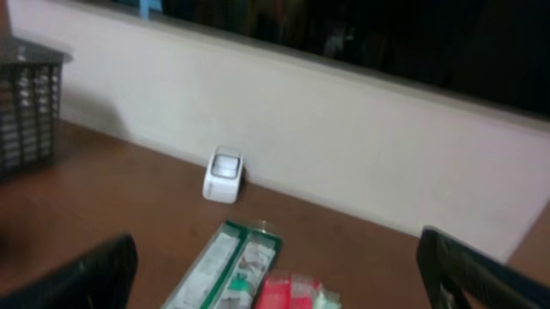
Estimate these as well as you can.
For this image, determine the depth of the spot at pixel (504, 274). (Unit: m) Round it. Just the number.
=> 0.06
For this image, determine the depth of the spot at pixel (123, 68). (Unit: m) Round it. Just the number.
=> 0.82
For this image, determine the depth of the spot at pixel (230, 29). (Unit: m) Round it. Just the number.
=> 0.72
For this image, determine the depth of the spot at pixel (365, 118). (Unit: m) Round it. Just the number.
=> 0.69
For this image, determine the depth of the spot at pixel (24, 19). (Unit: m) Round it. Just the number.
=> 0.85
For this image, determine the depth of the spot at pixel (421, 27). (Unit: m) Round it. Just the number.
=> 0.60
